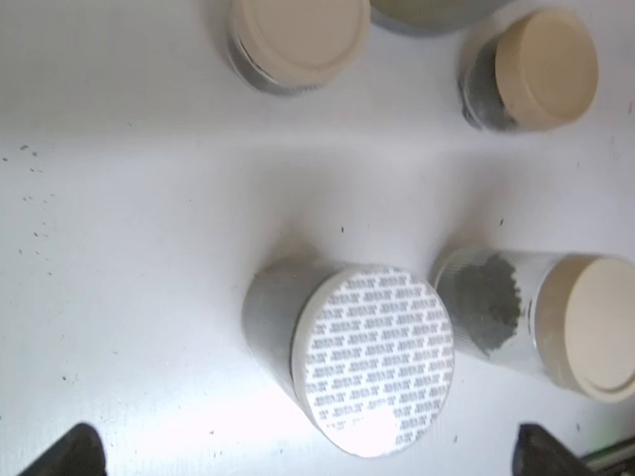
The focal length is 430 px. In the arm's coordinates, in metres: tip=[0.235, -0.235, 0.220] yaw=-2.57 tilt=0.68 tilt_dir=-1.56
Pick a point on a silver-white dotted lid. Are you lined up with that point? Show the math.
Silver-white dotted lid: at (372, 359)
Going straight down, the gripper lands at: (186, 314)
Error right in the image ≈ 0.067 m
Error up in the image ≈ -0.006 m
Image right, in the arm's axes = (cos(yaw), sin(yaw)) = (cos(-2.57), sin(-2.57)) = (-0.841, -0.541)
Image up, in the arm's axes = (-sin(yaw), cos(yaw)) = (0.541, -0.841)
Move = error right × image right + error up × image up = 0.067 × (-0.841, -0.541) + (-0.006) × (0.541, -0.841) = (-0.060, -0.031) m
Target = tip + move = (0.235, -0.235) + (-0.060, -0.031) = (0.175, -0.266) m
Distance to move = √((-0.060)² + (-0.031)²) = 0.068 m
Lined up (within 0.02 m)? 0.068 ≥ 0.02, so no
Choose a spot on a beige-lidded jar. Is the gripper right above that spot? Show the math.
Beige-lidded jar: at (300, 13)
Going straight down, the gripper lands at: (186, 314)
Error right in the image ≈ 0.047 m
Error up in the image ≈ 0.164 m
Image right, in the arm's axes = (cos(yaw), sin(yaw)) = (cos(-2.57), sin(-2.57)) = (-0.841, -0.541)
Image up, in the arm's axes = (-sin(yaw), cos(yaw)) = (0.541, -0.841)
Move = error right × image right + error up × image up = 0.047 × (-0.841, -0.541) + 0.164 × (0.541, -0.841) = (0.049, -0.163) m
Target = tip + move = (0.235, -0.235) + (0.049, -0.163) = (0.284, -0.398) m
Distance to move = √(0.049² + (-0.163)²) = 0.170 m
Lined up (within 0.02 m)? 0.170 ≥ 0.02, so no
